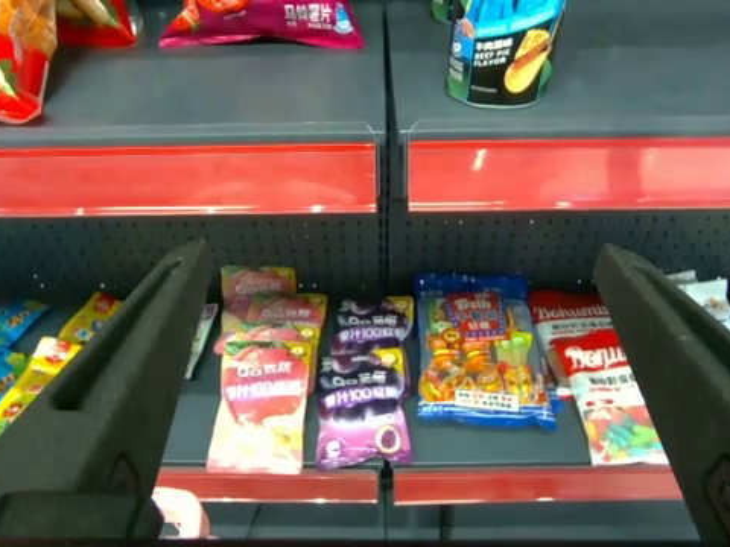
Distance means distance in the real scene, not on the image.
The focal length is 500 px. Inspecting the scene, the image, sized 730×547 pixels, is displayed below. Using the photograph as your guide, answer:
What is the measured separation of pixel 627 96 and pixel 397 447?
1.389 feet

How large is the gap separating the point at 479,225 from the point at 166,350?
623 mm

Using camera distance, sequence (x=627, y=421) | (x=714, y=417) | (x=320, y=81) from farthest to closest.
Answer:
(x=627, y=421), (x=320, y=81), (x=714, y=417)

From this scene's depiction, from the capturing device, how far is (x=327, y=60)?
0.384 metres

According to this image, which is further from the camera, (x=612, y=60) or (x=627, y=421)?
(x=627, y=421)

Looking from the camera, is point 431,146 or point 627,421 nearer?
point 431,146

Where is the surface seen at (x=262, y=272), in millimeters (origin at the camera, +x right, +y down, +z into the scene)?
(-153, 0, 738)

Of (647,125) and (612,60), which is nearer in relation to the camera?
(647,125)

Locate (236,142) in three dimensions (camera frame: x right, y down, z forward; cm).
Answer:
(-7.3, -7.5, 28.2)

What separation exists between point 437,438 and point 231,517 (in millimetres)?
489

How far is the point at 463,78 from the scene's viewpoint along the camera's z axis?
0.309 meters

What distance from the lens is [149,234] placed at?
27.43 inches

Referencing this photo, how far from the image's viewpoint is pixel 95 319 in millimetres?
729

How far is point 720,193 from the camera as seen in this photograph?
280mm

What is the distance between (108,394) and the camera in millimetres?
79

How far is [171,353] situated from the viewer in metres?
0.098

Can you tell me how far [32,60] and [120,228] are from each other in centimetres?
38.1

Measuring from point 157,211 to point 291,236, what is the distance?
0.403m

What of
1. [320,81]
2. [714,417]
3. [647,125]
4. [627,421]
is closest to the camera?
[714,417]

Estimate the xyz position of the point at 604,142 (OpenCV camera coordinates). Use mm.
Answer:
(133, -73, 273)

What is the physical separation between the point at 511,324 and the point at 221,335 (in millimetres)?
402

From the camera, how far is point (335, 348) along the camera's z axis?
670mm

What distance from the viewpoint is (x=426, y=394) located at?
59.2 centimetres
